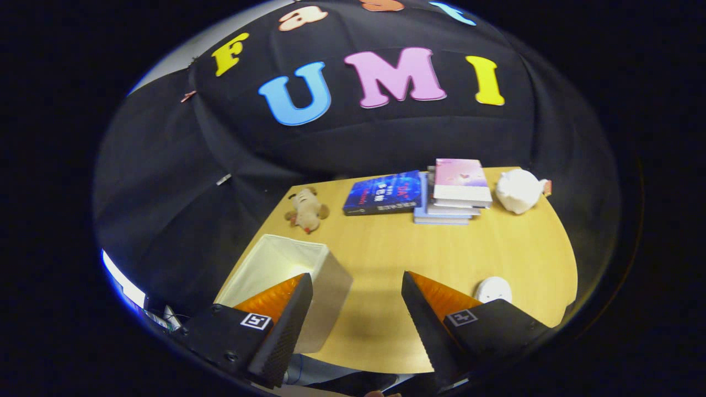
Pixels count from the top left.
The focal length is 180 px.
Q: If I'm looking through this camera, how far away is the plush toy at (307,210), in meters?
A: 0.650
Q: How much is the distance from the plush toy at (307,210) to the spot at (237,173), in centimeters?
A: 67.3
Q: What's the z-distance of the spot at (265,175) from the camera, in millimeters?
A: 986
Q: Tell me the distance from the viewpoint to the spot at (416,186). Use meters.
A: 0.564
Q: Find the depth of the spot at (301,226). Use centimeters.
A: 62.7
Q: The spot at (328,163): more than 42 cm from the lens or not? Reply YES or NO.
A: YES.
